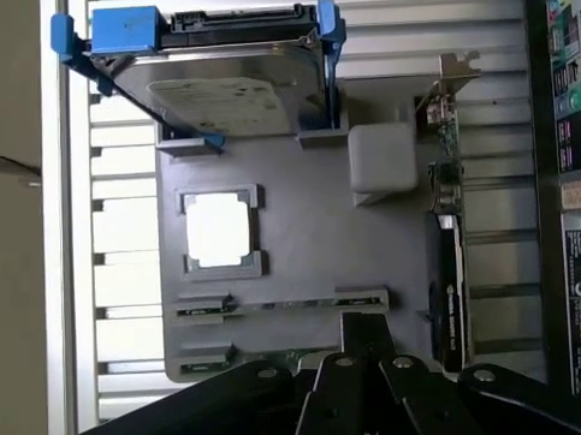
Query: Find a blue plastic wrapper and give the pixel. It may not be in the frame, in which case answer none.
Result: none
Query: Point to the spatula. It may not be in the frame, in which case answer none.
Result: none
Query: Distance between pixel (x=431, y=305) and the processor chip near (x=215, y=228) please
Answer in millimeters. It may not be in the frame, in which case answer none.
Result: 151 millimetres
